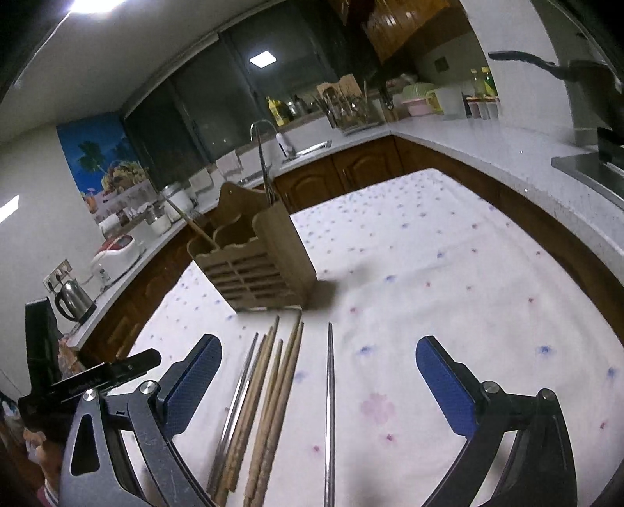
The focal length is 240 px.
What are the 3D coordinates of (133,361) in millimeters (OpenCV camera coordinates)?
(-165, 85, 157)

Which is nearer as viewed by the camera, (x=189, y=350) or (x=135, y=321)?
(x=189, y=350)

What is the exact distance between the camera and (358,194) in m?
0.57

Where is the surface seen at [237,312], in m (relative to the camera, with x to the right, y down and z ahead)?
(-0.129, 0.073, 0.371)

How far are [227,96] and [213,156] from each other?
58.0 centimetres

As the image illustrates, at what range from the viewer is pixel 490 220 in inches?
10.93

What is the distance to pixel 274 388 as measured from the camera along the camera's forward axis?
22.7 centimetres

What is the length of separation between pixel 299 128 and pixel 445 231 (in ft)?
5.27

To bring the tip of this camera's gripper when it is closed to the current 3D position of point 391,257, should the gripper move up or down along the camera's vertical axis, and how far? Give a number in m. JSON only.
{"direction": "up", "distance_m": 0.050}

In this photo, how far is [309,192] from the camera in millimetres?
1315

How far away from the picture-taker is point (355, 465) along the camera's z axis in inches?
5.32

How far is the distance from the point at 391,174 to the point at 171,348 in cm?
127.1

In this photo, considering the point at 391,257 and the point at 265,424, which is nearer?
the point at 265,424

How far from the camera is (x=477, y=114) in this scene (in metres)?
0.67

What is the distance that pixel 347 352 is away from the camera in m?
0.23

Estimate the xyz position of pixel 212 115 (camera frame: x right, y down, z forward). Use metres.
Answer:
(-0.927, -1.344, 1.665)

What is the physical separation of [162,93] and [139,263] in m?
1.80

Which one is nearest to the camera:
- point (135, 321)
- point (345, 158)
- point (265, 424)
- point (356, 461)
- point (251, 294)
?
point (356, 461)

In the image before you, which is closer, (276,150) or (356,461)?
(356,461)

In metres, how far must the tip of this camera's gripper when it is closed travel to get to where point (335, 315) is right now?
0.15

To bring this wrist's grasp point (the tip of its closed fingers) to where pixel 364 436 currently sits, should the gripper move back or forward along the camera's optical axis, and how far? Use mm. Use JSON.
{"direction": "forward", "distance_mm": 24}

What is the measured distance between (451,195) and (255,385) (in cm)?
43.5

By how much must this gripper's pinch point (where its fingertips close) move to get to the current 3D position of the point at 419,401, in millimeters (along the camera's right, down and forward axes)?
(81, 70, 29)

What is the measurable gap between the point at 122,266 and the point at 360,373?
1373 mm

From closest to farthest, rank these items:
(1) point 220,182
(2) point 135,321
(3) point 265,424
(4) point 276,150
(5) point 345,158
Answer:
(3) point 265,424 → (2) point 135,321 → (5) point 345,158 → (4) point 276,150 → (1) point 220,182

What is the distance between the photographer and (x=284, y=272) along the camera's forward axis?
285 millimetres

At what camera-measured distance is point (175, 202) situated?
1626 millimetres
